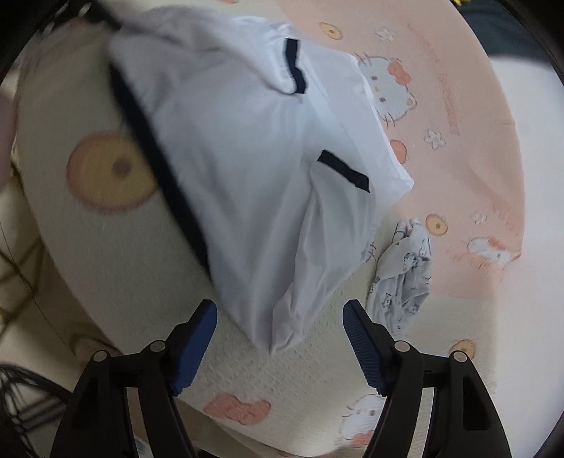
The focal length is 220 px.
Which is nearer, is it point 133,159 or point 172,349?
point 172,349

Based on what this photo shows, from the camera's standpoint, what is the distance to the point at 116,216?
9.1 centimetres

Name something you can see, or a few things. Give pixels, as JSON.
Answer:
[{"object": "small printed cloth", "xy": [405, 278]}]

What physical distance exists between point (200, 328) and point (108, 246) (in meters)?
0.066

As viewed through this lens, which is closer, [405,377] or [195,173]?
[405,377]

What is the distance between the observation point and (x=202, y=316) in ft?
0.301

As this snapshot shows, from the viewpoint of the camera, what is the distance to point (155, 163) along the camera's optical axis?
10.7 centimetres

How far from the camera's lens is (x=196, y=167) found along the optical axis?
0.398 feet

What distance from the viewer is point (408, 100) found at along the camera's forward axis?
385 mm

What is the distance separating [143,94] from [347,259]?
220mm

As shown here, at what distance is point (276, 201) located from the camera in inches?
6.22

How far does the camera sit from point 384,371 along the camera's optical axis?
0.060 meters

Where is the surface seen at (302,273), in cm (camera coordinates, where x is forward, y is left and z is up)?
(16.1, -1.6, -2.6)

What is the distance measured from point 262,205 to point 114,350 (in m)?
0.136

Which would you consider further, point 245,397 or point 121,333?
point 245,397

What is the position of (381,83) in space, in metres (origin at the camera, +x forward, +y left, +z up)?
(0.376, -0.242, 0.372)

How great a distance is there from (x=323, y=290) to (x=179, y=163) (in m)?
0.151

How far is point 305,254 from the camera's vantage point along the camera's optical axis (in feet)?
0.537
